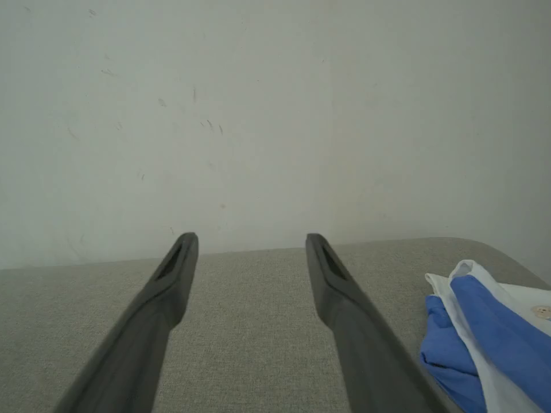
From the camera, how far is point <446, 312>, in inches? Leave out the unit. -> 10.7
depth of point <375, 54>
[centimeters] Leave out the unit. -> 46.4
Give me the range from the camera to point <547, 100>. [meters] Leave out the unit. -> 0.485
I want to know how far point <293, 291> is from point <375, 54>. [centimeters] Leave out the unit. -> 39.4
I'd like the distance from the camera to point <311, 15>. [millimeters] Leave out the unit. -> 449
